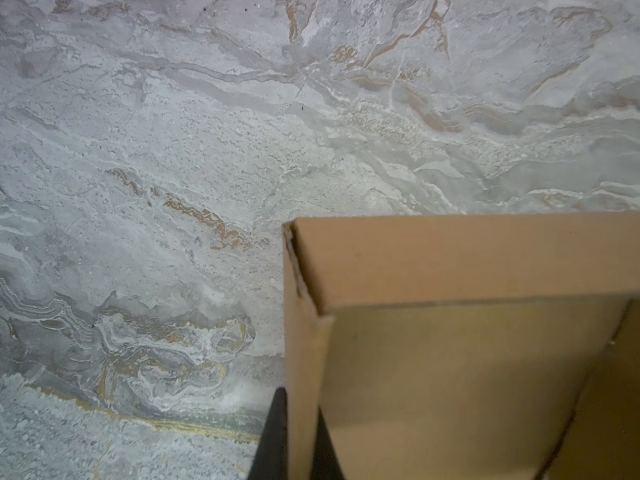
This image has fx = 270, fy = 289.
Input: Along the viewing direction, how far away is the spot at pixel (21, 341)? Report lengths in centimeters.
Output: Roughly 15.5 cm.
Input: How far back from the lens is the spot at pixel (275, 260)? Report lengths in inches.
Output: Depth: 7.3 in.
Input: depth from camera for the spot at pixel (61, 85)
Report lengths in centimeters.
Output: 21.0 cm from the camera.
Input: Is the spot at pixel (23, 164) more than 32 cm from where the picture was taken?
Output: No
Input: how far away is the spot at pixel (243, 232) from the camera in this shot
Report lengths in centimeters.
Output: 19.0 cm from the camera.
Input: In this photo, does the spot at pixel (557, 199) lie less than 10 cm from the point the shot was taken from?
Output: No
